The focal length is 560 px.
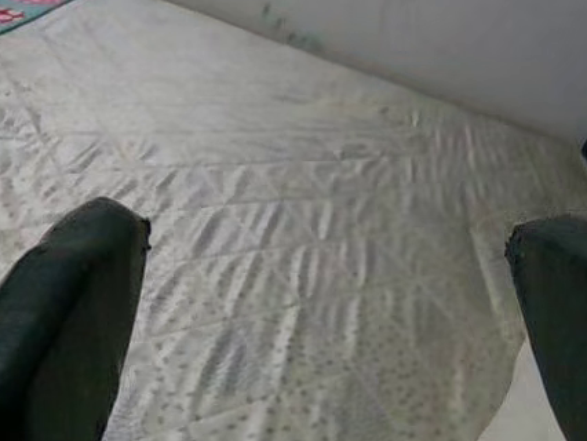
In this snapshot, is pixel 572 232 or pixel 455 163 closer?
pixel 572 232

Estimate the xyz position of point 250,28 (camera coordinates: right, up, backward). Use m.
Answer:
(-0.106, 0.468, -1.360)

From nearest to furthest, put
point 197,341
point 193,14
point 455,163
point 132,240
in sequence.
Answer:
1. point 132,240
2. point 197,341
3. point 455,163
4. point 193,14

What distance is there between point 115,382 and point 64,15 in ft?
3.850

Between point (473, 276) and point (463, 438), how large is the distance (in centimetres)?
28.2

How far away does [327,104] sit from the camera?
3.687 ft

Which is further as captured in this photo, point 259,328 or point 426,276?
point 426,276

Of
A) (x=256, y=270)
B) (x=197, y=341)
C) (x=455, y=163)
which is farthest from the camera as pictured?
(x=455, y=163)

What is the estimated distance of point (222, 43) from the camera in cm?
122.3

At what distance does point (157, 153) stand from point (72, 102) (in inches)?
6.77

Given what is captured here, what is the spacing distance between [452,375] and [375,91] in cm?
76.3

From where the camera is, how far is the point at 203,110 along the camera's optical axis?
0.947 meters

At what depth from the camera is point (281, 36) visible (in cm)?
135.4

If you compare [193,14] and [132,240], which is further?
[193,14]

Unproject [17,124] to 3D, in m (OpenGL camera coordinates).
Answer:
(-0.380, 0.132, -0.765)

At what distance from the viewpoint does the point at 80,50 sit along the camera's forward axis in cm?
99.7

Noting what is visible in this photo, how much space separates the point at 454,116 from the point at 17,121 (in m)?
0.887

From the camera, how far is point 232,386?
1.735 ft

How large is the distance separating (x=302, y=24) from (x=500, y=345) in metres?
0.913

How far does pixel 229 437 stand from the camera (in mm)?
487

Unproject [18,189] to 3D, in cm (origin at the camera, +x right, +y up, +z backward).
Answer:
(-32.5, 3.7, -66.0)

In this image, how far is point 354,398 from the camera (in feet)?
1.841

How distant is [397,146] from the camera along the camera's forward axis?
3.463 feet
